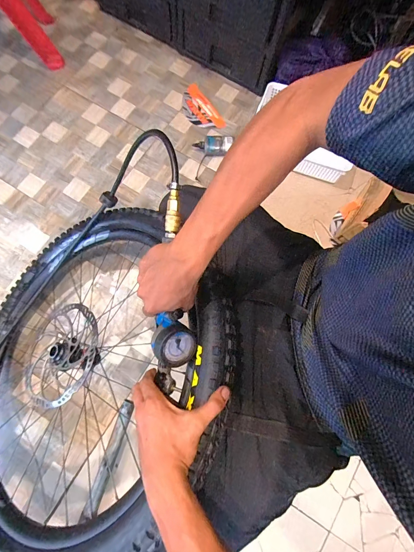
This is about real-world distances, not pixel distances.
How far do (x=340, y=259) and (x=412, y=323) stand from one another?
14.9 centimetres

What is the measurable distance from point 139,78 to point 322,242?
0.876 metres

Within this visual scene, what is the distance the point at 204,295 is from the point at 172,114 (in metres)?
0.801

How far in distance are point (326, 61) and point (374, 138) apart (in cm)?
86.5

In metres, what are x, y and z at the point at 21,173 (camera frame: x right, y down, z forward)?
(-0.602, -0.331, 0.909)

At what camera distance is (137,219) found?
0.635 m

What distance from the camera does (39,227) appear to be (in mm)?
874

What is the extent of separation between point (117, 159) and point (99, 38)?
1.789 feet

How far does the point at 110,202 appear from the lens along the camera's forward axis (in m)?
0.649

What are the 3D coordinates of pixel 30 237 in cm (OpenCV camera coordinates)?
(-54.6, -11.9, 86.7)

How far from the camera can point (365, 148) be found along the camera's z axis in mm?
258

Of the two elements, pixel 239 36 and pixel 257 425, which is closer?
pixel 257 425

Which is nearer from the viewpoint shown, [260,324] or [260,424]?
[260,424]

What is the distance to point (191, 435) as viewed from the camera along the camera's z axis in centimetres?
35.6

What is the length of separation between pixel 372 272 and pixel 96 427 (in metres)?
0.754

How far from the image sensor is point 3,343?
72.0 centimetres

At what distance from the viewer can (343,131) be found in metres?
0.259

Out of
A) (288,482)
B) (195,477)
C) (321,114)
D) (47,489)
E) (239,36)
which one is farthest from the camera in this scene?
(239,36)

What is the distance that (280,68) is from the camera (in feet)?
2.956

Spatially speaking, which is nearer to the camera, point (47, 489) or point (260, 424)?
point (260, 424)

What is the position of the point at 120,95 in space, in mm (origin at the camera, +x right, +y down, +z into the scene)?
(-308, -643, 1000)

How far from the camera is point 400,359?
9.88 inches

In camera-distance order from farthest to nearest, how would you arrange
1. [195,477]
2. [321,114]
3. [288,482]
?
[288,482] > [195,477] > [321,114]
